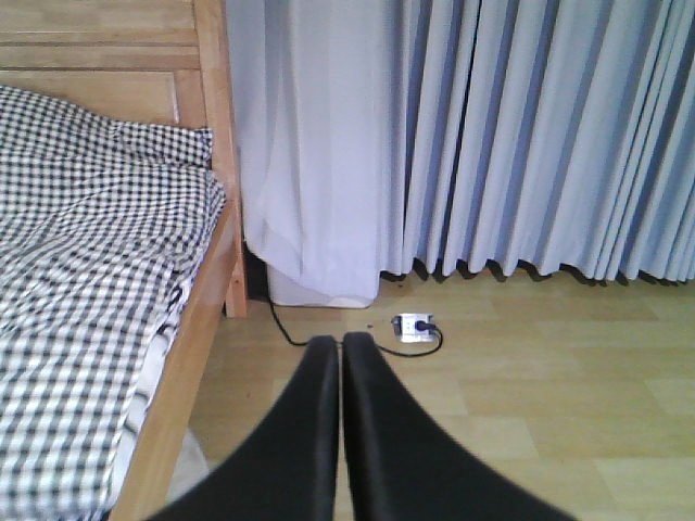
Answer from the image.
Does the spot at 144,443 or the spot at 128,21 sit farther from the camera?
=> the spot at 128,21
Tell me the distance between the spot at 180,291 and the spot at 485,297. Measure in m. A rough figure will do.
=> about 1.2 metres
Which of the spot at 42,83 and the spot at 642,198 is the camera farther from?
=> the spot at 642,198
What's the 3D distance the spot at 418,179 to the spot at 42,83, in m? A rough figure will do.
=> about 1.0 metres
